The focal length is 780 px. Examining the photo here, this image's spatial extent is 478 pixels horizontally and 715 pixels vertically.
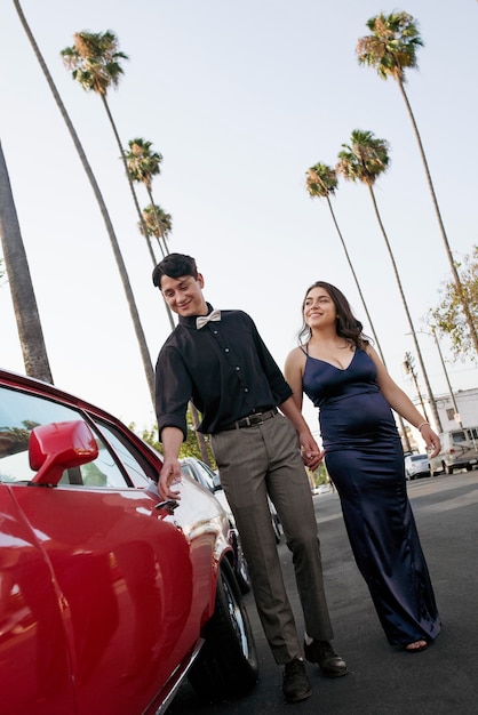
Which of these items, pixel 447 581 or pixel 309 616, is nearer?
pixel 309 616

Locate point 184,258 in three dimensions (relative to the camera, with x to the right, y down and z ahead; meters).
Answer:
(-0.29, -0.53, 4.16)

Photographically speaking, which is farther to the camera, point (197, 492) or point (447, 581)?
point (447, 581)

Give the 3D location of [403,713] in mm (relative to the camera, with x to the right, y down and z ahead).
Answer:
(656, 1423, 3119)

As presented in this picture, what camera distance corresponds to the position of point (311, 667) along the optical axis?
4.29 metres

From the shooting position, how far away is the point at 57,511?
2.00 m

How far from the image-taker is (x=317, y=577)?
13.2 ft

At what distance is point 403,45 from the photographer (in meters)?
32.9

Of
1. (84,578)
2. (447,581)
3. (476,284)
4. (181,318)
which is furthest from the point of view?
(476,284)

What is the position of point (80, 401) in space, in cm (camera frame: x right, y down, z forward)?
(-63, 17, 309)

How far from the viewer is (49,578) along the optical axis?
5.85ft

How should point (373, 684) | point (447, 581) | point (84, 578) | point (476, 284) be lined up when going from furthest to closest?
1. point (476, 284)
2. point (447, 581)
3. point (373, 684)
4. point (84, 578)

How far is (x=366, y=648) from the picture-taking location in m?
4.32

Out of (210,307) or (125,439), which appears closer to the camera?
(125,439)

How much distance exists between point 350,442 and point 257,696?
1471 millimetres

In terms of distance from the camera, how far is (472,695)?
10.2 feet

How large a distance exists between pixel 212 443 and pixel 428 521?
24.5ft

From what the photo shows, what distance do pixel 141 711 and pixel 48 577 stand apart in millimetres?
777

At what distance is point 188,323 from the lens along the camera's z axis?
4.26 m

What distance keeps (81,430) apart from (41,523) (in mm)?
292

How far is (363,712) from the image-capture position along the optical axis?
324 cm

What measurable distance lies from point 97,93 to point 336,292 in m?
24.2

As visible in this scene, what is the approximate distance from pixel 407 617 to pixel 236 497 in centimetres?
115
